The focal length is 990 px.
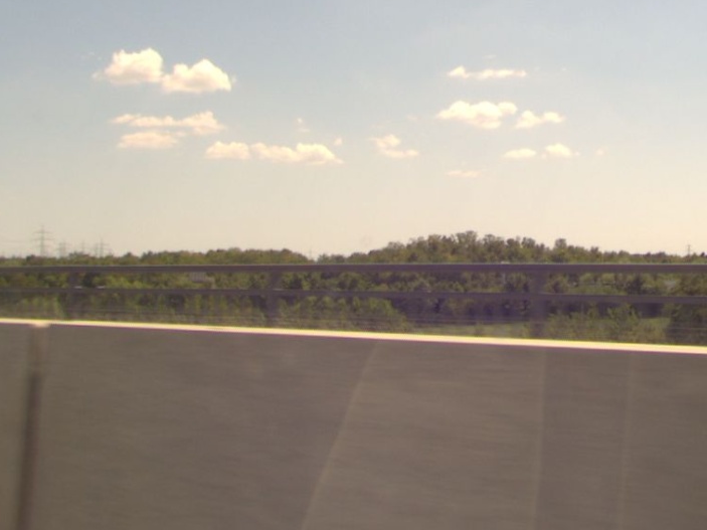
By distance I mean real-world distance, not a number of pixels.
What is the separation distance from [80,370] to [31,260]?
538 cm

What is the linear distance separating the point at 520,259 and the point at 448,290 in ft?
1.84

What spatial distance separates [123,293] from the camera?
814 centimetres

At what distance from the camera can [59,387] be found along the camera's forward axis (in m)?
3.81

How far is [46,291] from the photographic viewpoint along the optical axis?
28.5ft

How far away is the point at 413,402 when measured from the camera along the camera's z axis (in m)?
61.2

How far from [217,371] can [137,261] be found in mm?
4759

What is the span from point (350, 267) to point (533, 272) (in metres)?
1.42

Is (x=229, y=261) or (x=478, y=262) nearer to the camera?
(x=478, y=262)

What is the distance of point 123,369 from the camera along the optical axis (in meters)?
3.59

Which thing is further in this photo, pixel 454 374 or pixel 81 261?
pixel 81 261

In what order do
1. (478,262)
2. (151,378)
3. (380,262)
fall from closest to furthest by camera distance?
(151,378)
(478,262)
(380,262)

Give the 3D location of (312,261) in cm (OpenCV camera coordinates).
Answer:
(-27, -2, 689)

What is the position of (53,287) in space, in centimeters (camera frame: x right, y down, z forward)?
(-245, 17, 852)

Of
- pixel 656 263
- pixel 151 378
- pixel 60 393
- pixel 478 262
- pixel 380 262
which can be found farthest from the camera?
pixel 380 262

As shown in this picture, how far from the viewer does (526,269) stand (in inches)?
231

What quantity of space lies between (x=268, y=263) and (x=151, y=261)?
117cm

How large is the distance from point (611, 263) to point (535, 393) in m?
69.4

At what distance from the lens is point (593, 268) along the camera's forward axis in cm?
565

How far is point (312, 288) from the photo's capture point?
6.93 meters

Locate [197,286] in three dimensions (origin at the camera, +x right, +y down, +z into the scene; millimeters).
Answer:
(-1139, 151, 7548)

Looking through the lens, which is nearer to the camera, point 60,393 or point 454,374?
point 60,393

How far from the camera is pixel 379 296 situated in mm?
6587
